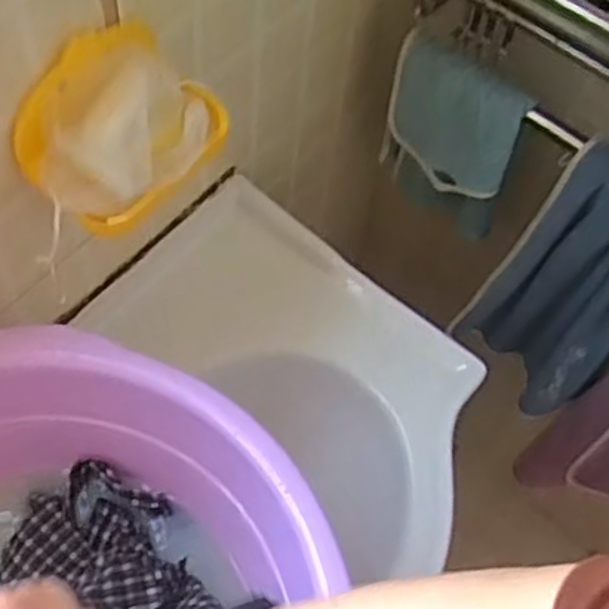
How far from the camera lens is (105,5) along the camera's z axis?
56.9 cm

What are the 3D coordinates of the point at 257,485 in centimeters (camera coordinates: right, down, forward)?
(-3.1, 12.0, 53.8)

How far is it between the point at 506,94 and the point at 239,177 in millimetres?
262

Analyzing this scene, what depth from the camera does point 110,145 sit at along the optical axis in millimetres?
557

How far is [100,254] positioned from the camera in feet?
2.409

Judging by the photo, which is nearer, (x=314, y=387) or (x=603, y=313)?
(x=314, y=387)

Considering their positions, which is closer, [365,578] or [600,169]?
[365,578]

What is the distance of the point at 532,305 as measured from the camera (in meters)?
0.946

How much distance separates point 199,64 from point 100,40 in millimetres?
131

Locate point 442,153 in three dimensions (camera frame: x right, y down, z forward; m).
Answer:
(0.140, -0.152, 0.894)

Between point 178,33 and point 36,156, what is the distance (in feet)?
0.514

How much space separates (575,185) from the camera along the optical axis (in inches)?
32.34

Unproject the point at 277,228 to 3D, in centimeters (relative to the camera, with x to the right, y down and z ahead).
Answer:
(-2.7, -7.2, 83.0)

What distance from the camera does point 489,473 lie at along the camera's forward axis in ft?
4.537

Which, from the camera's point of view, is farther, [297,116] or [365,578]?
[297,116]

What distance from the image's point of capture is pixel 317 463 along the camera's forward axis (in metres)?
0.758

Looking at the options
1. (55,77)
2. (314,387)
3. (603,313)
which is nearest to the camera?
(55,77)

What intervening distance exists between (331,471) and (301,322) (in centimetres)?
14.6

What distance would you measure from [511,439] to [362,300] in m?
0.643

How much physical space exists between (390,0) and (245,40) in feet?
0.801

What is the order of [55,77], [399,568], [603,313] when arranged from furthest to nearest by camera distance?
[603,313]
[399,568]
[55,77]

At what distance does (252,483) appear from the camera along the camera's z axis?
54.2cm

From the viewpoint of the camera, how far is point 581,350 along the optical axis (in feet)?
3.007
